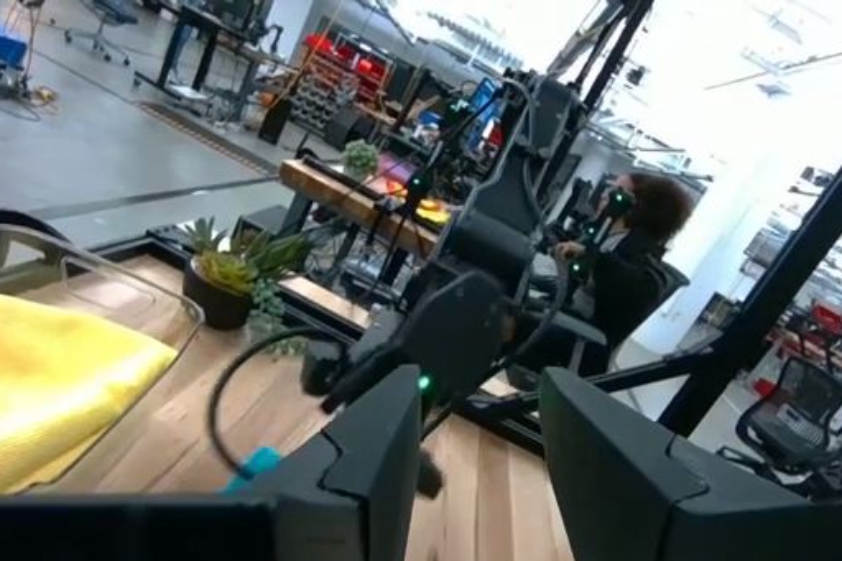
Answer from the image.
The left/right gap between the gripper fingers and the yellow towel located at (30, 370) measures 274 mm to the left.
Moving straight along its axis, the tool tip reaches the level of the yellow towel after 205 mm.
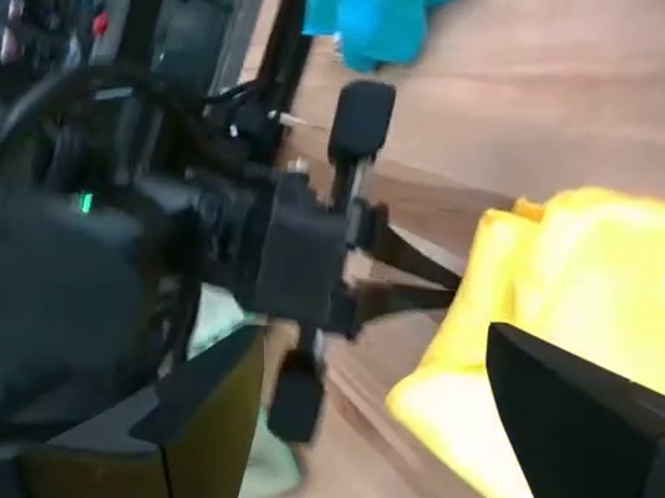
The left/right gap between the gripper fingers and the yellow towel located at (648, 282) measures 119 mm to the right.
Moving straight along its axis, the tool tip reaches the level of the yellow towel after 84 mm.
